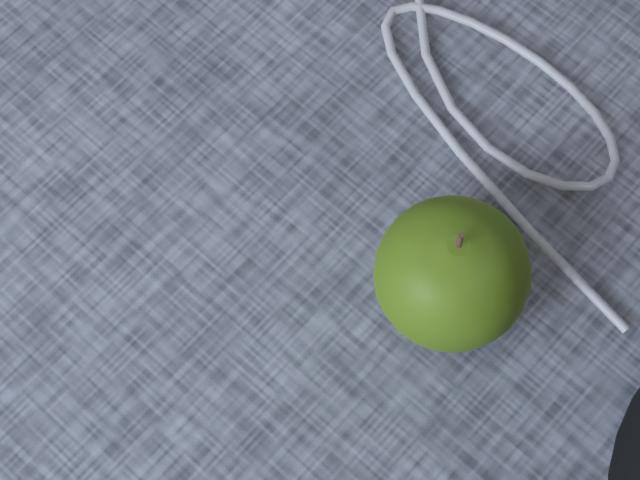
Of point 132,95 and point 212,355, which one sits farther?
point 132,95

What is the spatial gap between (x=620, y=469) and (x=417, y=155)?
6.79 inches

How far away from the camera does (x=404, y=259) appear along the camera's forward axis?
49.2cm

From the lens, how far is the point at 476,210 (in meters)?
0.499

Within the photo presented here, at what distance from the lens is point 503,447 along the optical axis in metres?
0.517

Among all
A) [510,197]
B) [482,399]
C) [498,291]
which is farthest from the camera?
[510,197]

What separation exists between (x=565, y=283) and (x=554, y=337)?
0.026 m

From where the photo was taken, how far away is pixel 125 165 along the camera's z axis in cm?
57.2

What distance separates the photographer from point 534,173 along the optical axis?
1.846 feet

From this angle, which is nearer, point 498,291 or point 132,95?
point 498,291

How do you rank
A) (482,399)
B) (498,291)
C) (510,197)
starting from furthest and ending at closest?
(510,197)
(482,399)
(498,291)

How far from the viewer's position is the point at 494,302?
48.8cm

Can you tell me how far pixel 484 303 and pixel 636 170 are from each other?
12.7cm

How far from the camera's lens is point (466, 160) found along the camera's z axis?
22.28 inches

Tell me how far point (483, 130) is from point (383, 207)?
6.2 centimetres

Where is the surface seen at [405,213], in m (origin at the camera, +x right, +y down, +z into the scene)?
(0.035, -0.011, 0.509)

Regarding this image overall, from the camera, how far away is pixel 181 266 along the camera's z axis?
551mm

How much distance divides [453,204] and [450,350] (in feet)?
0.197

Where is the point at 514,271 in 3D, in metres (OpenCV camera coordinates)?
(0.078, 0.013, 0.493)

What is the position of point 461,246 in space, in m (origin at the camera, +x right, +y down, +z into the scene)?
(0.056, 0.003, 0.488)

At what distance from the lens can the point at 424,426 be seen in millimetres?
521

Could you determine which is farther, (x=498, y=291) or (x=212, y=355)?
(x=212, y=355)

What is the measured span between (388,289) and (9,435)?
173mm
